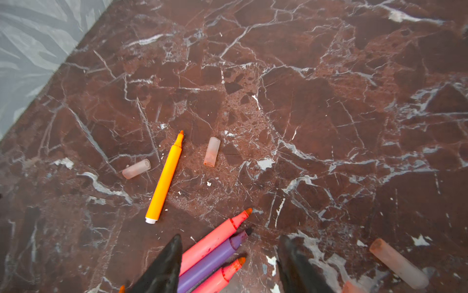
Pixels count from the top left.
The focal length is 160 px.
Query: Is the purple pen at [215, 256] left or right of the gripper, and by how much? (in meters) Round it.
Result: Left 0.01 m
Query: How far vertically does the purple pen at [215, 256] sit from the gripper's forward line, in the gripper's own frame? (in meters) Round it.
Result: Down 0.09 m
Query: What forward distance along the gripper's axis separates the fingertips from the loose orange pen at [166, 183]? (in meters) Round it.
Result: 0.12 m
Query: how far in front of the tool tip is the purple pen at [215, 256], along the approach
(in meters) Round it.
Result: 0.05 m
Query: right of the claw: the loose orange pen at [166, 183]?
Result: No
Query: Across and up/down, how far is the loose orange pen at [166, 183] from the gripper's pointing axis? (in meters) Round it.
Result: Left 0.08 m; down 0.05 m
